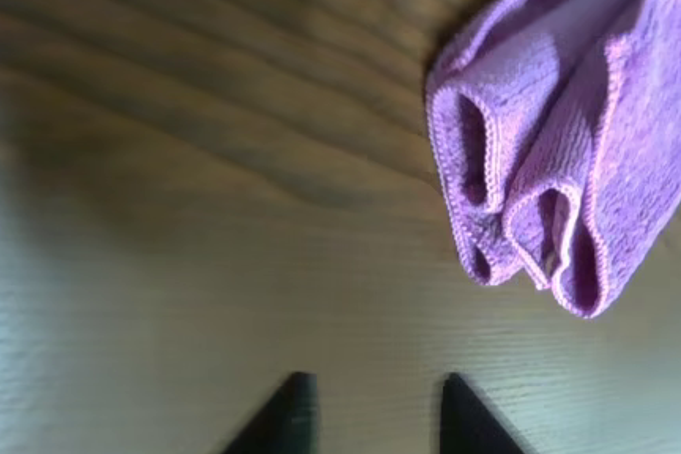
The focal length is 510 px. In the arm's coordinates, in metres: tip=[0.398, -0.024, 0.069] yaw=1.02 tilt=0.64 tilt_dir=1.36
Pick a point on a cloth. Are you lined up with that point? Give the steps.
Cloth: pixel (568, 81)
Going straight down, the gripper lands at: (216, 269)
Error right in the image ≈ 0.112 m
Error up in the image ≈ 0.058 m
Image right, in the arm's axes = (cos(yaw), sin(yaw)) = (cos(1.02), sin(1.02)) = (0.523, 0.852)
Image up, in the arm's axes = (-sin(yaw), cos(yaw)) = (-0.852, 0.523)
Move = error right · image right + error up · image up = 0.112 · (0.523, 0.852) + 0.058 · (-0.852, 0.523) = (0.009, 0.126) m
Target = tip + move = (0.398, -0.024) + (0.009, 0.126) = (0.407, 0.102) m
Length of the move = √(0.009² + 0.126²) = 0.126 m
Lined up (within 0.02 m)? 0.126 ≥ 0.02, so no
